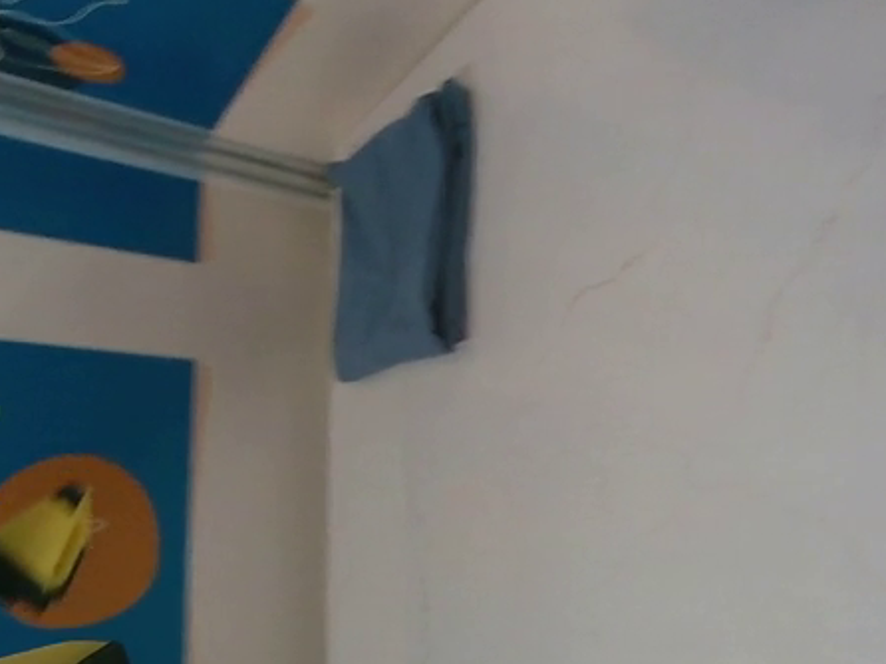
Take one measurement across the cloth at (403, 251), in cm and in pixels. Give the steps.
True span ~ 21.4 cm
Opposite edges: (401, 119), (406, 359)
Apparent span = sqrt((406 - 401)**2 + (359 - 119)**2) = 240 px
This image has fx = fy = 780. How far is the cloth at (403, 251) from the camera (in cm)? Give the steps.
Depth = focal length * true span / apparent span = 780 * 21.4 / 240 = 69.5 cm
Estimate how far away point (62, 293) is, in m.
0.767
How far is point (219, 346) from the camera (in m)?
0.848
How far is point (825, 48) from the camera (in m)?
0.385
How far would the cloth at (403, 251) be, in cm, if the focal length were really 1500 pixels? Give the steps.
Depth = focal length * true span / apparent span = 1500 * 21.4 / 240 = 133.7 cm
